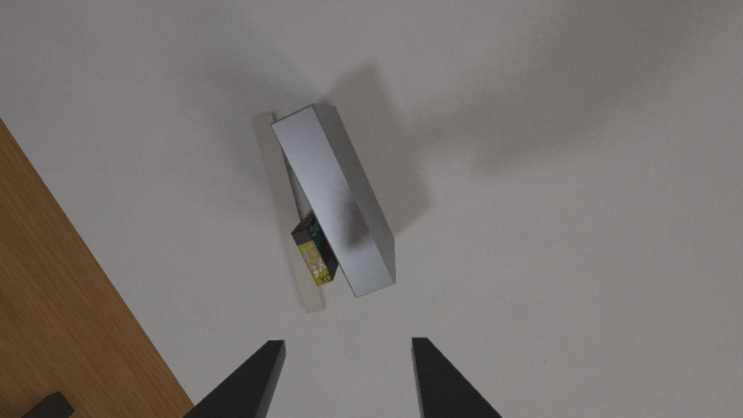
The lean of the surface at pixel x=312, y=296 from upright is 89°.
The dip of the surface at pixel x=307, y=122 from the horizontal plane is 0°.
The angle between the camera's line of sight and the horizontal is 75°.
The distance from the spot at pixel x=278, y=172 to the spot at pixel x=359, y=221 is 7.6 cm.
